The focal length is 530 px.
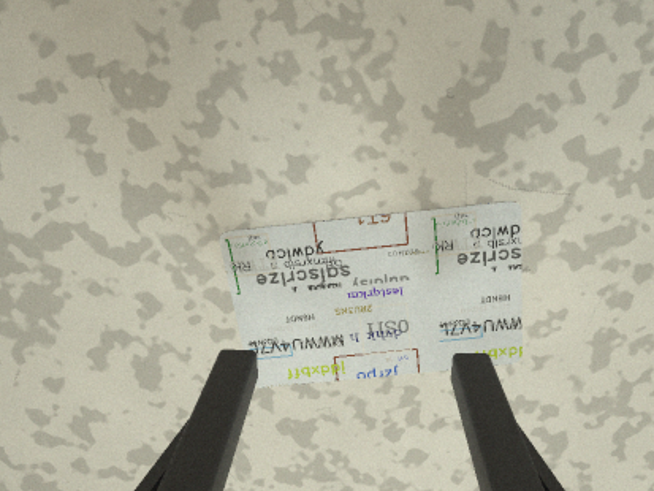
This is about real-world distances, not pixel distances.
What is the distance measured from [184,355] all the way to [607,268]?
13.1cm

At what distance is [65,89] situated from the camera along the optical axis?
139mm

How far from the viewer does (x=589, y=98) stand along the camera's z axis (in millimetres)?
131

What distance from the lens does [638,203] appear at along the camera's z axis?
14.1cm

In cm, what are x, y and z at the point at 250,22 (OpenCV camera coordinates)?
(-1.8, -5.5, 13.0)

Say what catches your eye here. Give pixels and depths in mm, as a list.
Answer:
- card (379, 292): 156 mm

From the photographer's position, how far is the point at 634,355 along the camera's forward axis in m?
0.160

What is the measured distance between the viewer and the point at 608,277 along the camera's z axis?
150mm

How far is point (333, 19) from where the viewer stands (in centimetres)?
12.8

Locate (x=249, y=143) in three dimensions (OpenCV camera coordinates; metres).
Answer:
(-0.020, -0.028, 0.142)

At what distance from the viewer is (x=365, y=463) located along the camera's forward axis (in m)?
0.183

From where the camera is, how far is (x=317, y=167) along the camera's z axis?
14.3 centimetres
